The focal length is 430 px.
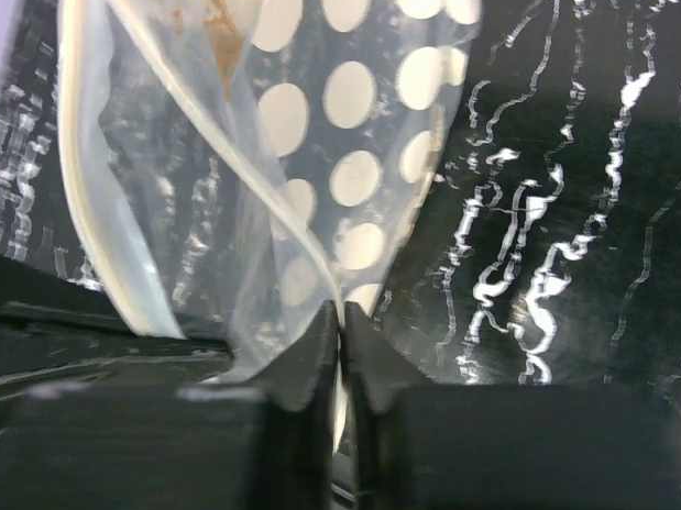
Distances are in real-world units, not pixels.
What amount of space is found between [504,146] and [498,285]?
0.367 ft

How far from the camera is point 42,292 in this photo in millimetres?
117

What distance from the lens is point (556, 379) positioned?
323 millimetres

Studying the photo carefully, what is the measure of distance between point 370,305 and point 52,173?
0.43 metres

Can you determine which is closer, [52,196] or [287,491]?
[287,491]

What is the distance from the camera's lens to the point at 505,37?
349mm

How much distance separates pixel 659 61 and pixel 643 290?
0.555ft

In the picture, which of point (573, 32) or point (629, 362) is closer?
point (629, 362)

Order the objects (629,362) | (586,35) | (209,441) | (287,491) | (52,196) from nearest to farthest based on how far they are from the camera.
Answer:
(209,441), (287,491), (629,362), (586,35), (52,196)

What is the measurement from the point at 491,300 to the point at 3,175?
0.61m

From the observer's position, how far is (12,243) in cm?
54.6

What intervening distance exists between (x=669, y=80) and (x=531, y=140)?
3.91 inches

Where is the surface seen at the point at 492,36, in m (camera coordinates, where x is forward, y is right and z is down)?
(0.353, 0.126, -0.181)

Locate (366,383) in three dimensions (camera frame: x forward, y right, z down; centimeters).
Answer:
(8.1, 0.5, 2.4)

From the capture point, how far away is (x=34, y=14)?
55.2 cm

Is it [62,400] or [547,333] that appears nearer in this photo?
[62,400]

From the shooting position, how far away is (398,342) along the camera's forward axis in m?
0.37

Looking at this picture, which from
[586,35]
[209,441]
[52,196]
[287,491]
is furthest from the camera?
[52,196]

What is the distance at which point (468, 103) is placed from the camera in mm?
357

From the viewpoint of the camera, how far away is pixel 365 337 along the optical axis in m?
0.11

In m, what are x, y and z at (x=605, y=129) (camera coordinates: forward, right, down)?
(0.320, 0.200, -0.095)

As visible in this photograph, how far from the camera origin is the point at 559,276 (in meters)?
0.33

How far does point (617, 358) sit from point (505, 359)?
0.256 feet
